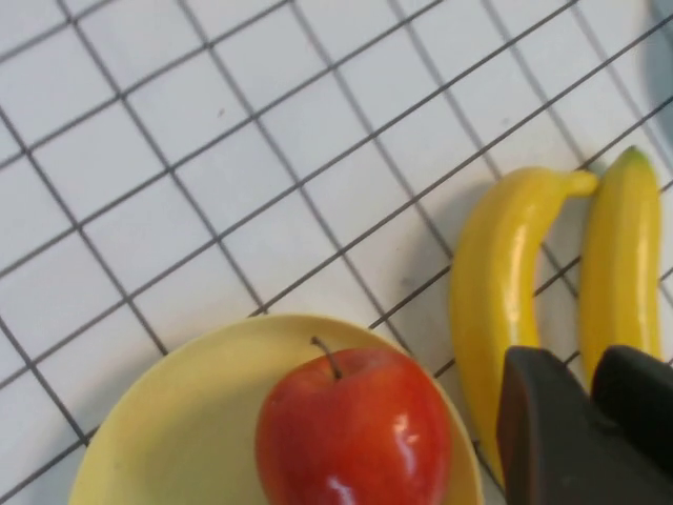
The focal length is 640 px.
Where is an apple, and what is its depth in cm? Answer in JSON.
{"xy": [353, 423], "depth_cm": 24.3}
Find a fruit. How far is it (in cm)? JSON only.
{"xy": [623, 231], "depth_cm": 33.2}
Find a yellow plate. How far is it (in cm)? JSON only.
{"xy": [174, 444], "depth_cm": 30.5}
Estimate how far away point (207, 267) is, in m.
0.322
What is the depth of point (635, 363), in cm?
10.5
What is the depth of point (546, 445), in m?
0.079
